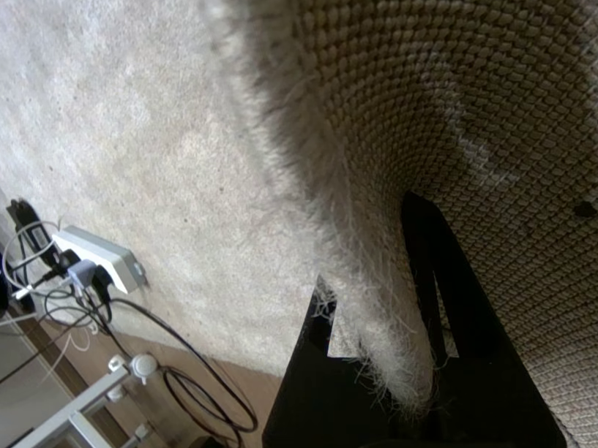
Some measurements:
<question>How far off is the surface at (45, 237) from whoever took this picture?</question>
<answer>I'd estimate 91.6 cm.</answer>
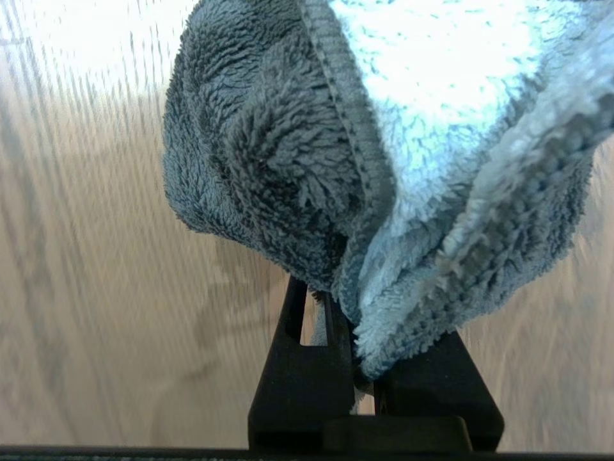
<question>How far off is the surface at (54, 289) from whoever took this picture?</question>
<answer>I'd estimate 30.3 cm.</answer>
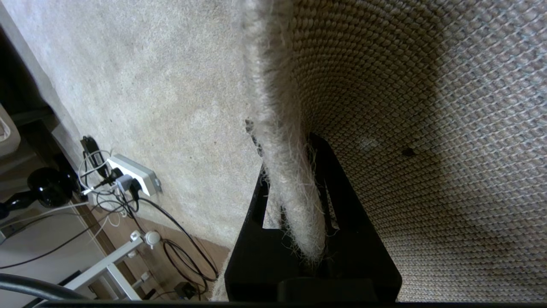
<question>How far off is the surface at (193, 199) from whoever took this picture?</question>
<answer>I'd estimate 57.0 cm.</answer>
